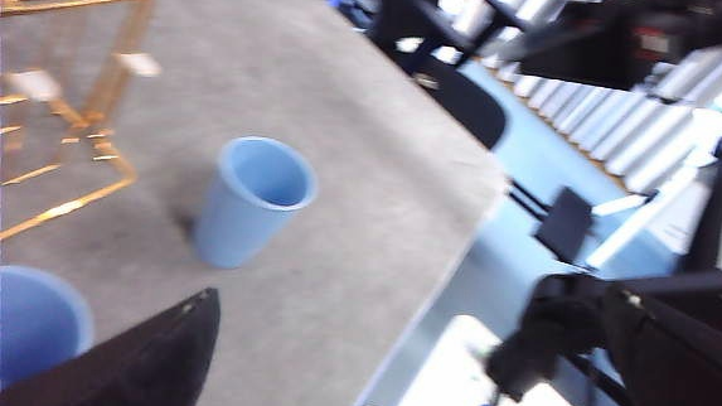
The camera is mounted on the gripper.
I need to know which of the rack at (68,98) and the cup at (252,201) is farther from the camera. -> The rack
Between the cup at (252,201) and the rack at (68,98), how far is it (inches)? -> 9.6 inches
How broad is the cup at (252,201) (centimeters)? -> 7.4 centimeters
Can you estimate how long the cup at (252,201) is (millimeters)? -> 130 millimeters
